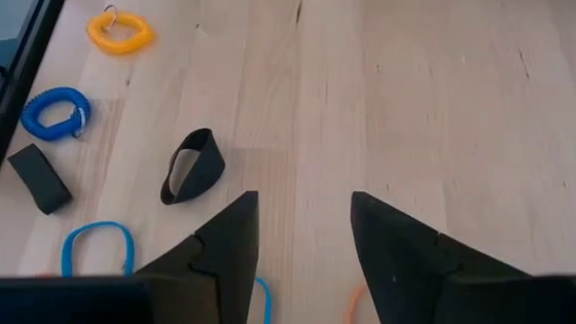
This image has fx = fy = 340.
Give me the depth of the black clip located at (192, 167).
A. 218mm
B. 1026mm
C. 100mm
D. 473mm
Answer:
A.
Hey, how wide's the black clip located at (192, 167)?
A. 23mm
B. 15mm
C. 51mm
D. 34mm
Answer:
C.
